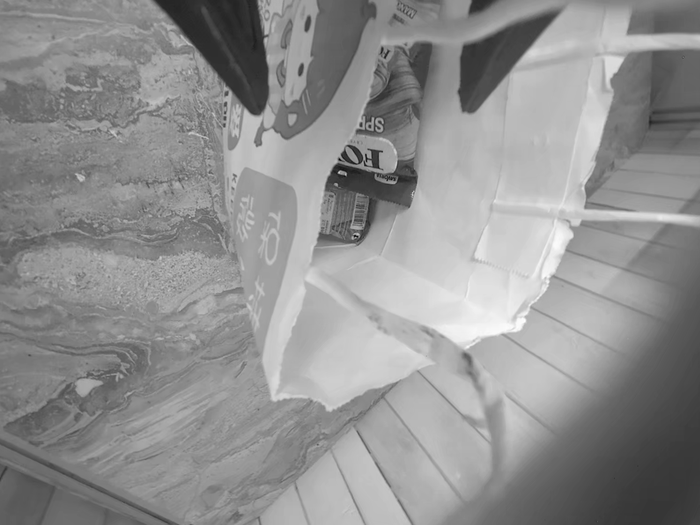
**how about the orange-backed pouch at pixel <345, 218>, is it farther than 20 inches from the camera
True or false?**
false

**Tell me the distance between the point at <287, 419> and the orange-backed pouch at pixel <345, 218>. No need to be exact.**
12 inches

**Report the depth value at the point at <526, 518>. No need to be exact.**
13 inches

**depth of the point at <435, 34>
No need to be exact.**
4 inches

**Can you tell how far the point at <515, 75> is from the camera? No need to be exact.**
7 inches

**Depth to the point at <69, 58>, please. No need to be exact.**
10 inches

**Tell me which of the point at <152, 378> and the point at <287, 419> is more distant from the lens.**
the point at <287, 419>

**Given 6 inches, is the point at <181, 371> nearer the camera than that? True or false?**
false

